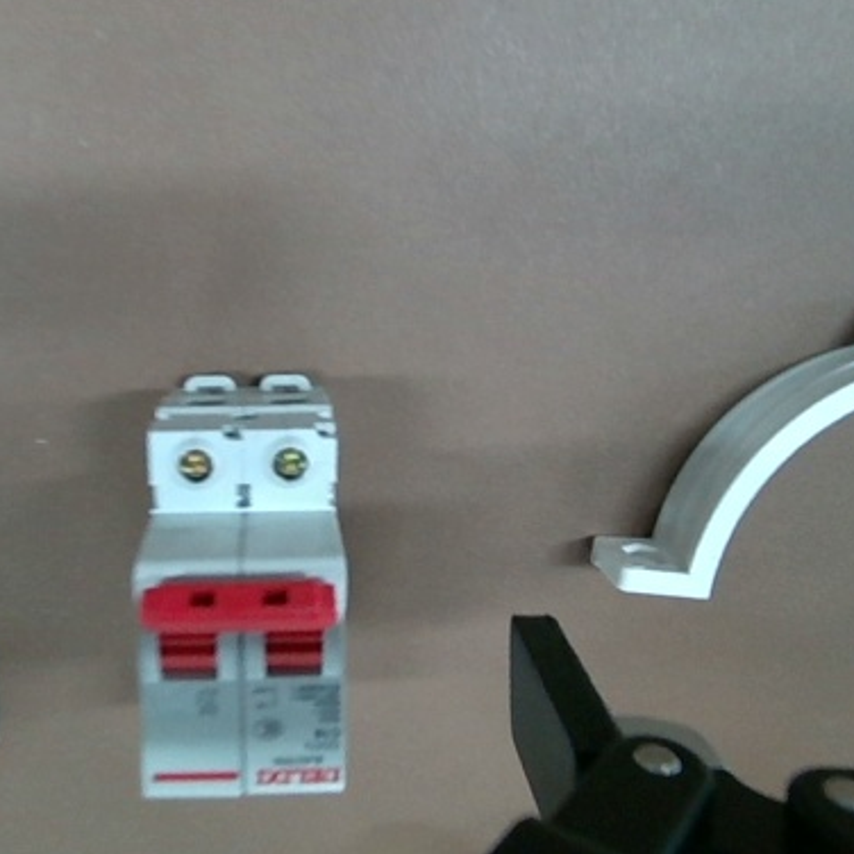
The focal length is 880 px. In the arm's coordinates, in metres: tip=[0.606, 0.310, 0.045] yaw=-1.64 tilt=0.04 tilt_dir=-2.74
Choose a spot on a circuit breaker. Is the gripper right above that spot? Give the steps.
Circuit breaker: at (239, 616)
Where the gripper would land: (252, 634)
Offset right in the picture ≈ -0.001 m
Offset up in the picture ≈ 0.015 m
Picture right, in the arm's axes = (cos(yaw), sin(yaw)) = (cos(-1.64), sin(-1.64)) = (-0.069, -0.998)
Picture up, in the arm's axes = (-sin(yaw), cos(yaw)) = (0.998, -0.069)
Move = offset right × picture right + offset up × picture up = -0.001 × (-0.069, -0.998) + 0.015 × (0.998, -0.069) = (0.015, 0.000) m
Goal = tip + move = (0.606, 0.310) + (0.015, 0.000) = (0.621, 0.310) m
Distance to move = √(0.015² + 0.000²) = 0.015 m
Lined up (within 0.02 m)? 0.015 < 0.02, so yes
